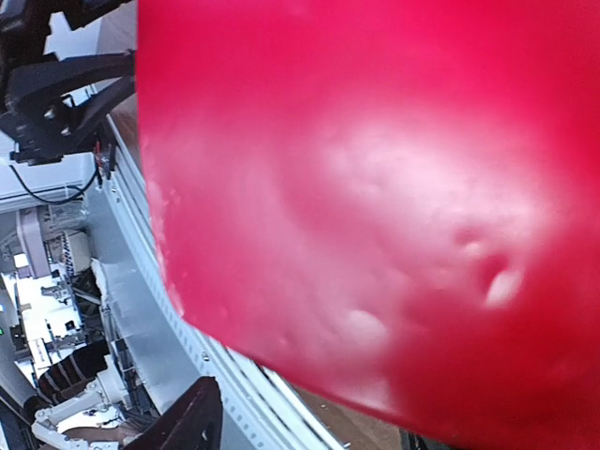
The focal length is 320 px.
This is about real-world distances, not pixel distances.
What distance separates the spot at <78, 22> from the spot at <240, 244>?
8.5 in
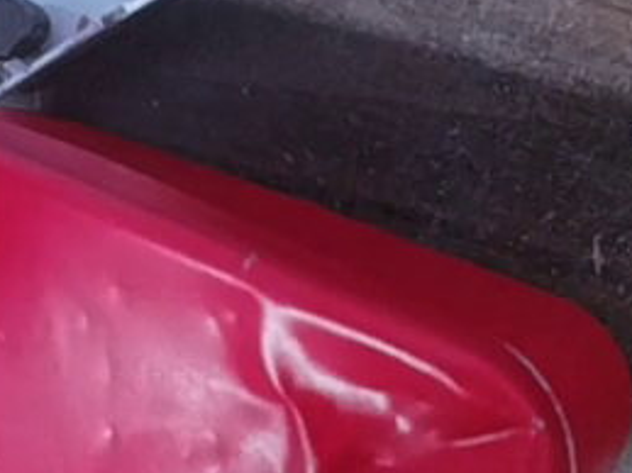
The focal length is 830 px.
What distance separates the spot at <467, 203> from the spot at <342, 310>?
2.6 in
